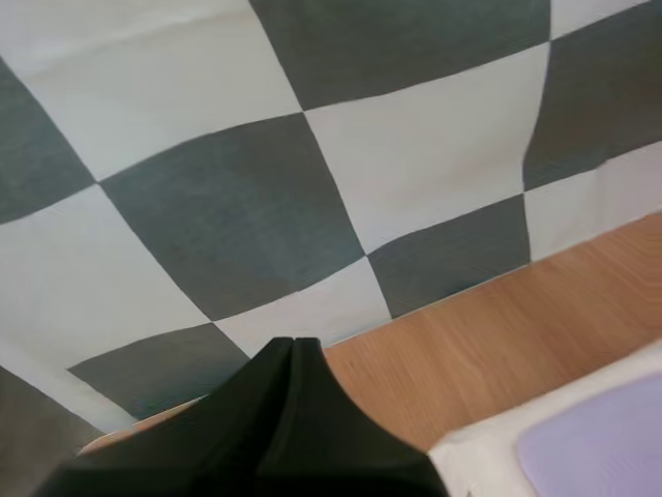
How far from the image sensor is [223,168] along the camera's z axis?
289mm

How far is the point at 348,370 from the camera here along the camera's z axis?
15.53 inches

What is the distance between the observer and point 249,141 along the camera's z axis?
28.1cm

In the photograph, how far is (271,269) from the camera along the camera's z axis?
0.352 meters

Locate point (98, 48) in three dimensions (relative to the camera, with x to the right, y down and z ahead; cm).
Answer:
(-13.8, -11.5, 22.9)

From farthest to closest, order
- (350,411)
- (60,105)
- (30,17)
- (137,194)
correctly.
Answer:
(137,194)
(60,105)
(30,17)
(350,411)

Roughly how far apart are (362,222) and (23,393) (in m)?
0.404

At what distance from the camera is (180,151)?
0.905ft

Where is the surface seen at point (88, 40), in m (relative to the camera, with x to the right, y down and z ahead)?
(-0.142, -0.118, 0.226)

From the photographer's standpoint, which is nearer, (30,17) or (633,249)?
(30,17)

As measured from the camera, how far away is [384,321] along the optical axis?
41.7cm

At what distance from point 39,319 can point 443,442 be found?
0.340 meters

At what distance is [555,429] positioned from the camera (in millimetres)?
230

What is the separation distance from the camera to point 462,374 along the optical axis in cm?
35.3

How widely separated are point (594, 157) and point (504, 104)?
4.66 inches

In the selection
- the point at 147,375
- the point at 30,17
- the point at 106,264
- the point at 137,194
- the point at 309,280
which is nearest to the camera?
the point at 30,17

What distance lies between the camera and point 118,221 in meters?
0.296

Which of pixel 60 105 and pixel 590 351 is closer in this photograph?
pixel 60 105

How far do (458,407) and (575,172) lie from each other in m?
0.228

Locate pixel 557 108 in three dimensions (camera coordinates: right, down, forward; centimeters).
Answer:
(16.0, -10.2, 29.2)

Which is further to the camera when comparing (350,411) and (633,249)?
(633,249)

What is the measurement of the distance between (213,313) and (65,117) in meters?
0.194

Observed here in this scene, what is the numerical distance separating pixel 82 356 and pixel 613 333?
47.8 cm
